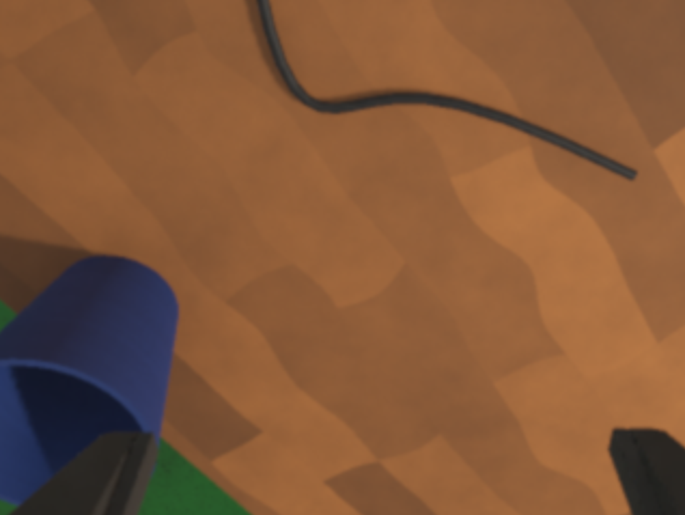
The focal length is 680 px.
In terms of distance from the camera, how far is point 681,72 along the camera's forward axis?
27.4cm

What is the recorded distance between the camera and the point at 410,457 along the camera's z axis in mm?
413

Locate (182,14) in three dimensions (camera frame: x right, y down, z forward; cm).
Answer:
(-6.5, -9.9, 27.1)

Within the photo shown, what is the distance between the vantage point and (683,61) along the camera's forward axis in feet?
0.890

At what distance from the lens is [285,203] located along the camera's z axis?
12.54 inches

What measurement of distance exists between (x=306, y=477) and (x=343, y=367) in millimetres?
93

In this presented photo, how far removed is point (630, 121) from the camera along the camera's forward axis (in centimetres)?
28.7

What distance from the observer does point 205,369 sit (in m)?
0.379

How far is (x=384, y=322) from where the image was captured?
356mm

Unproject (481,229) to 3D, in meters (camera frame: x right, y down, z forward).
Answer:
(0.067, -0.014, 0.322)

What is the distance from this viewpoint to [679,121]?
286mm
